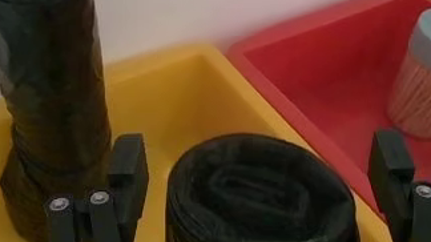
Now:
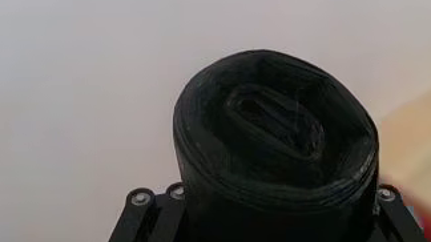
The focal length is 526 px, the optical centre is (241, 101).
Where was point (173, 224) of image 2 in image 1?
on the gripper
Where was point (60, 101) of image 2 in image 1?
out of view
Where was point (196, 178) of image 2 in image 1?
on the gripper
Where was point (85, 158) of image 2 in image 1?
out of view
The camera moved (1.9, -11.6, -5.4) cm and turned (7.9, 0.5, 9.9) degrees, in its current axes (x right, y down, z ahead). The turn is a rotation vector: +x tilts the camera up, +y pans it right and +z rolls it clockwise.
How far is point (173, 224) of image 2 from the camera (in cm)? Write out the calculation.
In image 1: it moves with the camera, so can't triangulate
Depth by eye ≈ 14.4 cm
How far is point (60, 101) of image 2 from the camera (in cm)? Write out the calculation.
In image 1: out of view, so can't triangulate
Depth by eye ≈ 25.8 cm
